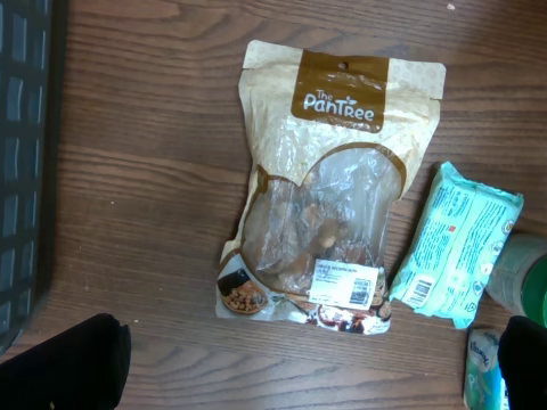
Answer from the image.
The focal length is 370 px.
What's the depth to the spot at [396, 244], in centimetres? 31.2 centimetres
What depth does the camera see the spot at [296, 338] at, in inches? 12.9 inches
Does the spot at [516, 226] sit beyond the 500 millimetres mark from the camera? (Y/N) N
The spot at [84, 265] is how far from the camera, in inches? 12.9 inches
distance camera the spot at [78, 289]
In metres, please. 0.331 metres
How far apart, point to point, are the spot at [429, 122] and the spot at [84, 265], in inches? 12.1 inches
